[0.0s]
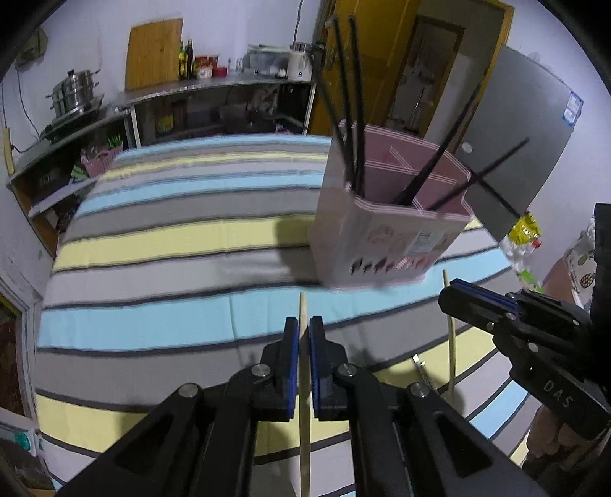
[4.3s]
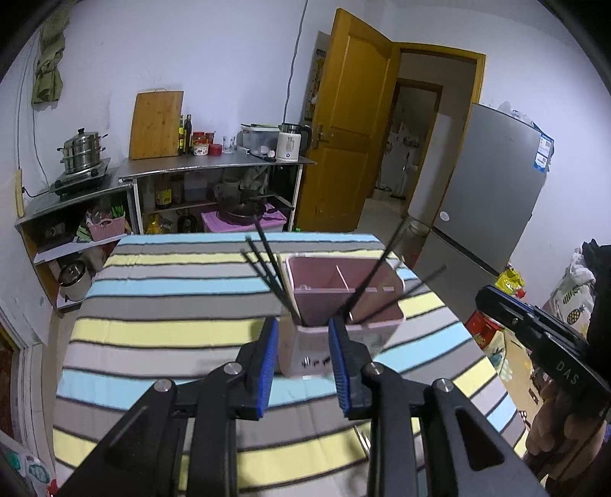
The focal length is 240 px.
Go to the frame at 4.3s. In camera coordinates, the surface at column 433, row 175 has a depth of 100 inches.
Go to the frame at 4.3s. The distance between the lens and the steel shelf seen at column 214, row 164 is 43 inches.
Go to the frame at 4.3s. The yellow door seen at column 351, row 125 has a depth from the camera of 62 inches.
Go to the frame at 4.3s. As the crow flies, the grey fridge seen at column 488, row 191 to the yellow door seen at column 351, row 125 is 45 inches.
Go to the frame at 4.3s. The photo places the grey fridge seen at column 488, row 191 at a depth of 33 inches.
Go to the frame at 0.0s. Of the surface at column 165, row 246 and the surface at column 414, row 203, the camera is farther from the surface at column 165, row 246.
